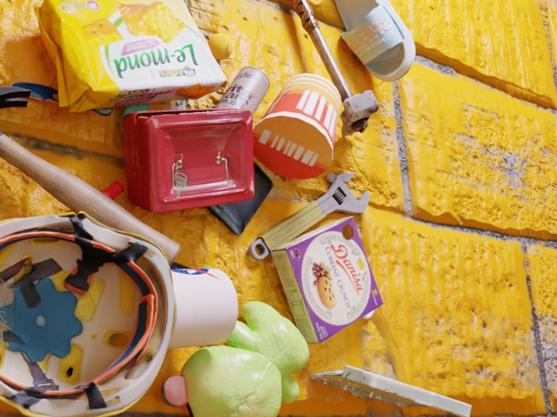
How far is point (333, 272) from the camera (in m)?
0.98
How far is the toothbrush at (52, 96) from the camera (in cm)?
86.7
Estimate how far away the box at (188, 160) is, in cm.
87.4
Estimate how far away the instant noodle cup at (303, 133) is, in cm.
102.8
